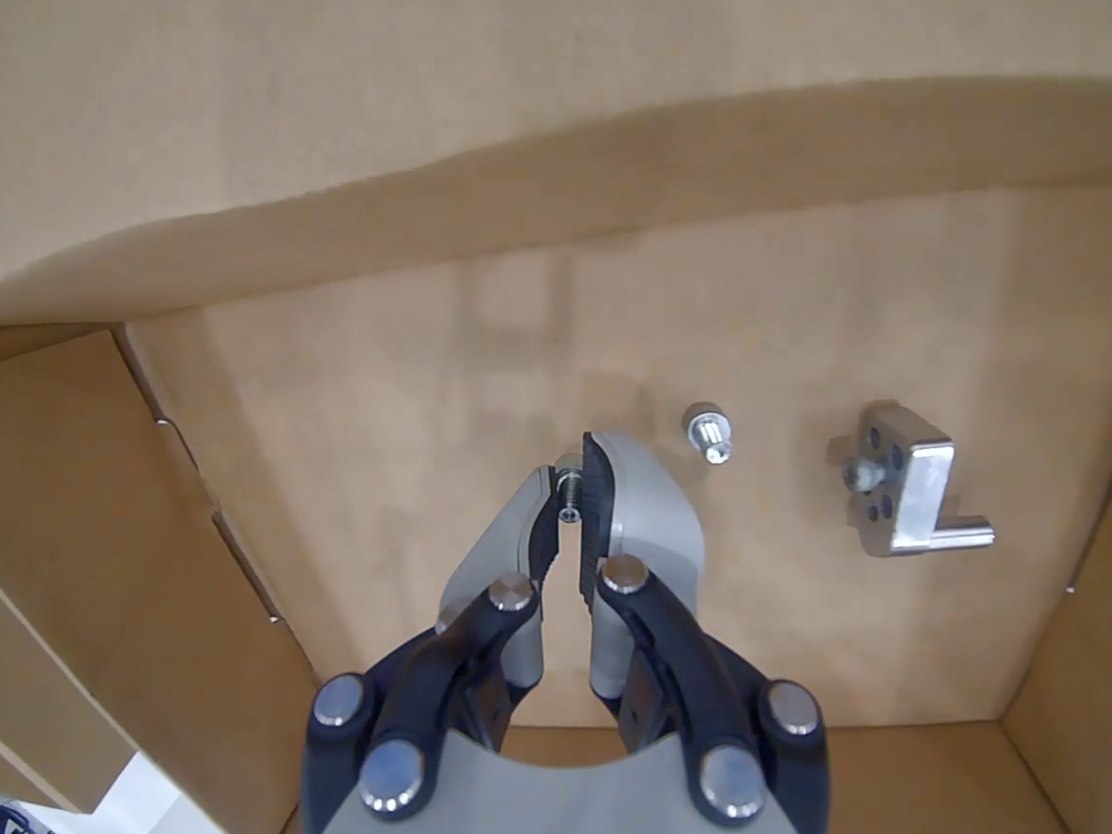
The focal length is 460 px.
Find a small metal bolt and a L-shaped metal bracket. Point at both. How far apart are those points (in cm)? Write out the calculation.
Small metal bolt: at (570, 495), depth ~ 12.3 cm
L-shaped metal bracket: at (906, 492), depth ~ 11.6 cm
Difference across the image ~ 8.4 cm
Depth difference = 12.3 - 11.6 = 0.7 cm
Distance = sqrt(difference across the image**2 + depth difference**2) = sqrt(8.4**2 + 0.7**2) = 8.4 cm
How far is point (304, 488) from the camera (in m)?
0.159
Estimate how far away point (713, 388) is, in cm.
13.0
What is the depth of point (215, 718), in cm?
15.6
